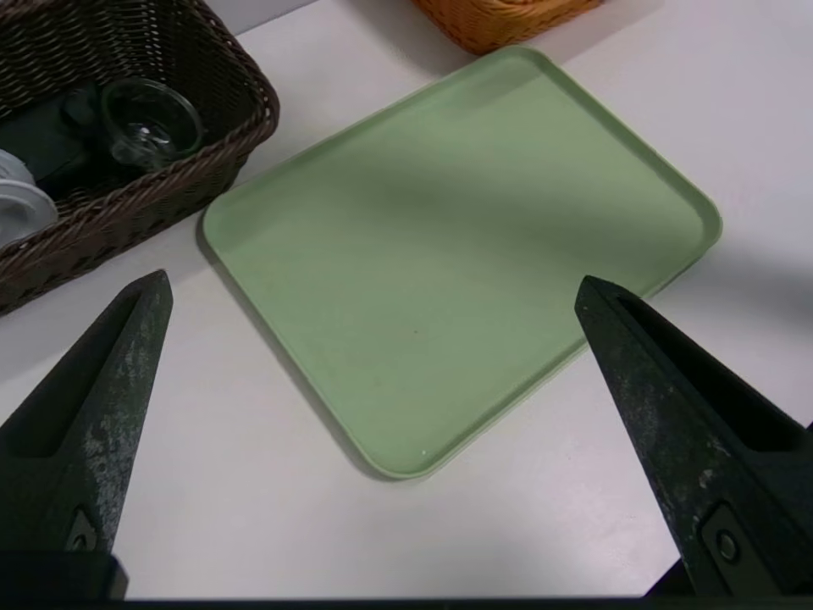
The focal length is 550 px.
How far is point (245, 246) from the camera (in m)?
0.440
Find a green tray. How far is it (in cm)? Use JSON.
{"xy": [412, 244], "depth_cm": 44.9}
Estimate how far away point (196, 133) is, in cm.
43.8
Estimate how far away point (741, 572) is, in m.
0.075
